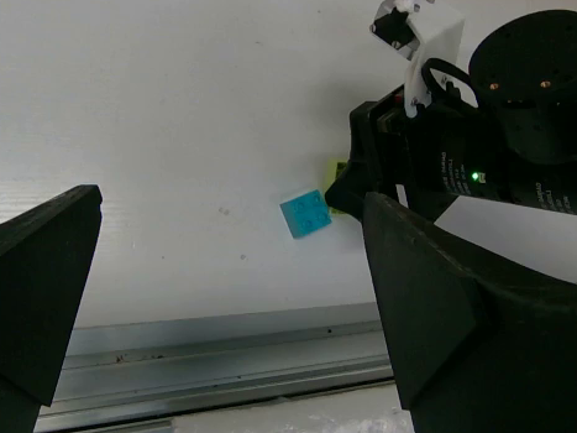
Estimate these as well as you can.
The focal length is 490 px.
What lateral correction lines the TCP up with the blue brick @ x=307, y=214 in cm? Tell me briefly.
5.4 cm right, more or less.
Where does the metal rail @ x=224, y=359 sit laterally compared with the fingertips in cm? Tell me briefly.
Around 1.3 cm left.
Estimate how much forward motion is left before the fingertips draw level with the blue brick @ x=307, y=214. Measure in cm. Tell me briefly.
Around 13.3 cm to go.
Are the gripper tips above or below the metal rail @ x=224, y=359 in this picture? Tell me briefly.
In the picture, the gripper tips are above the metal rail @ x=224, y=359.
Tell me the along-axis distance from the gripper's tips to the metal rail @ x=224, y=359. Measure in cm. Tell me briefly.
Roughly 3.1 cm.
